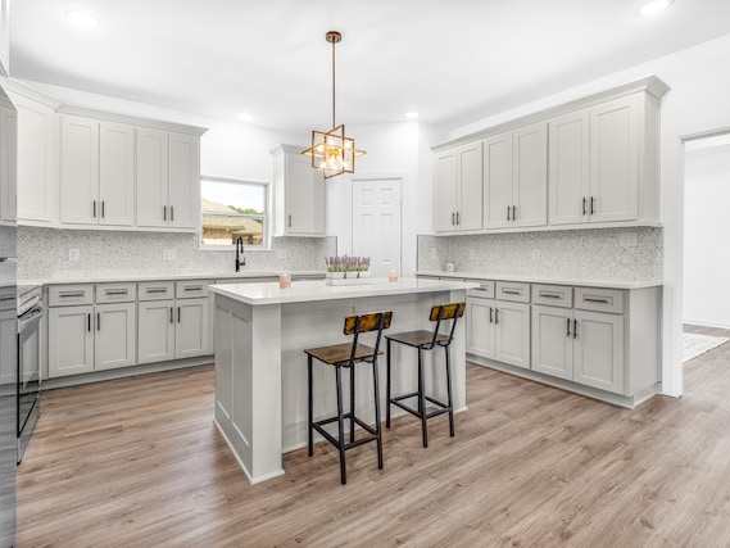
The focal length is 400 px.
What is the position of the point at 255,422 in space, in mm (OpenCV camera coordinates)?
(-611, 834, 2270)

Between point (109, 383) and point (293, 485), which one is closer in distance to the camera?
point (293, 485)

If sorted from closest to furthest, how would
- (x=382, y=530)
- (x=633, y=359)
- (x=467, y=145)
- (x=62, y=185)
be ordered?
(x=382, y=530) → (x=633, y=359) → (x=62, y=185) → (x=467, y=145)

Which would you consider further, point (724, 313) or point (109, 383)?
point (724, 313)

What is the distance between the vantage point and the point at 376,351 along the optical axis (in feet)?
7.84

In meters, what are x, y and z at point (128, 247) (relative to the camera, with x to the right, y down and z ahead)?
(-2.71, -0.31, 4.65)

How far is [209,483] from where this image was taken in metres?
2.25

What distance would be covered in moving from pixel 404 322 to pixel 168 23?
2.96 metres

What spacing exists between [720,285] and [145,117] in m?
8.71

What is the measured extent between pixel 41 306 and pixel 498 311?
171 inches

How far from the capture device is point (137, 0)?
288 centimetres

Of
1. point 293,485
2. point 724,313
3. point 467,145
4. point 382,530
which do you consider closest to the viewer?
point 382,530

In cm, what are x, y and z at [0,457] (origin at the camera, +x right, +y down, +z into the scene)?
(-110, 56, 123)

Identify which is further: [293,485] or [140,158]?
[140,158]

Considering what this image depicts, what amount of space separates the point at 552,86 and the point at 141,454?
495 centimetres

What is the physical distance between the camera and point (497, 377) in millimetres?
4142

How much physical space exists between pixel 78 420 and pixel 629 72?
567cm

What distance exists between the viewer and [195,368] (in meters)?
4.49

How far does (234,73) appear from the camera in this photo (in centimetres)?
403

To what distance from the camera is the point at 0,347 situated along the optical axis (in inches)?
47.4

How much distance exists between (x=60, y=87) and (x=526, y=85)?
4922 mm

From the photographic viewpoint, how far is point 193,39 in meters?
3.38

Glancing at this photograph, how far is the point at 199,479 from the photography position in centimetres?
229
